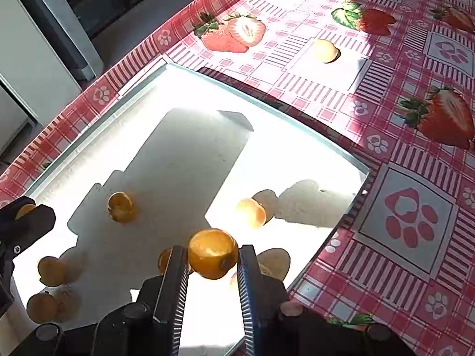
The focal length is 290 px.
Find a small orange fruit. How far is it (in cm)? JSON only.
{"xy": [214, 252], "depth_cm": 11.3}
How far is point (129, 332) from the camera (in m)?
0.070
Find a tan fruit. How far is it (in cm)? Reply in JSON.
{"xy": [42, 305], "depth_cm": 17.8}
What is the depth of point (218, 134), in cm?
24.0
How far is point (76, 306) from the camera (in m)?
0.193
